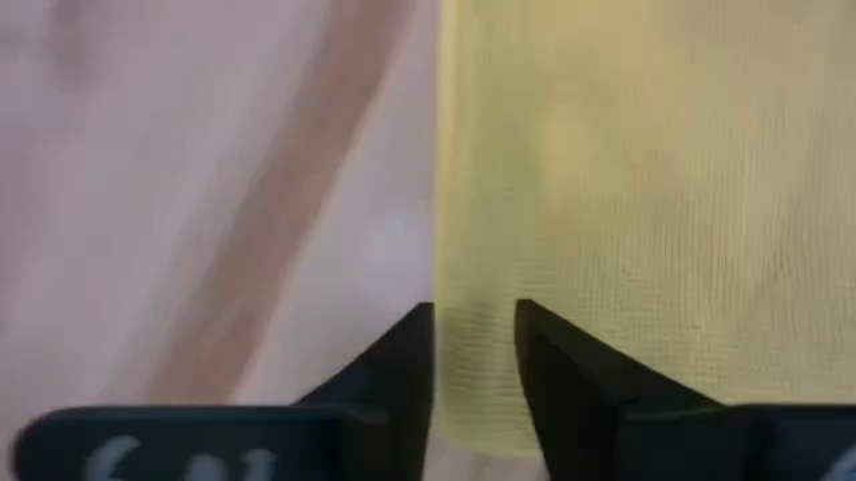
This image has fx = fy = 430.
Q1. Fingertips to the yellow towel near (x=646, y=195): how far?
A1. 2.5in

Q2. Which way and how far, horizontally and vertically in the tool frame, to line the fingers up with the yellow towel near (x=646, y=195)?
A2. 2.1in to the right, then 1.0in up

